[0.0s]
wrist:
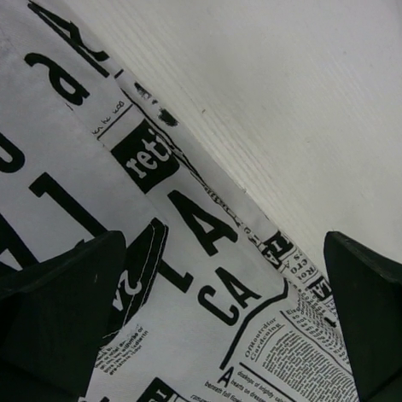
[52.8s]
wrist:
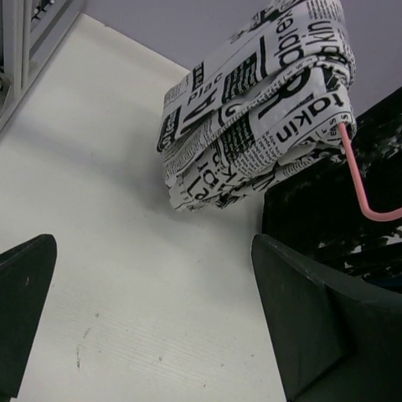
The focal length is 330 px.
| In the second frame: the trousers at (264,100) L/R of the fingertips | right |
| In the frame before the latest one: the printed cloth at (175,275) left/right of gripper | left |
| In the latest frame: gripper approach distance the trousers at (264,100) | 0.177 m |
